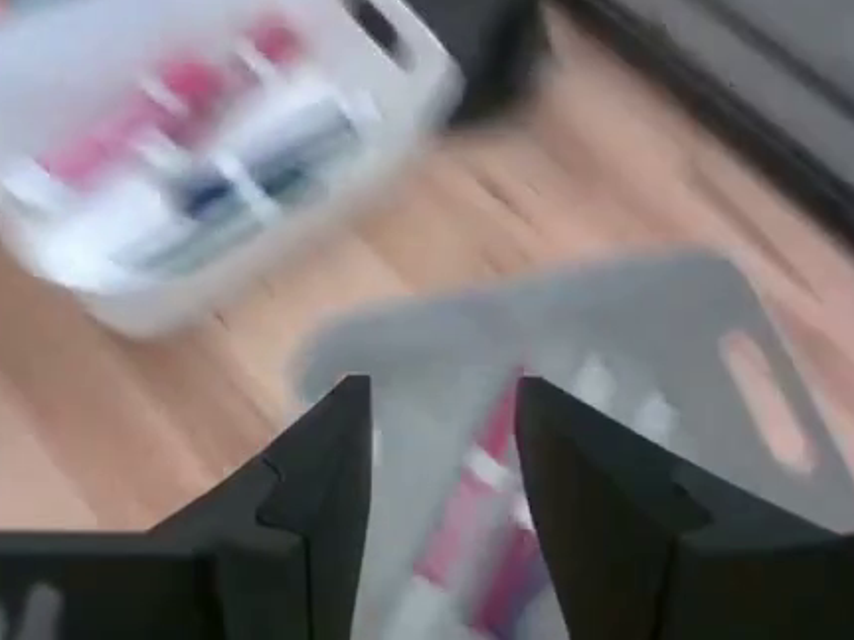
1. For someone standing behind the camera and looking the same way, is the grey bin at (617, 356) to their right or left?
right
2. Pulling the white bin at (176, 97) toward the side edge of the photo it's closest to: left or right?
left
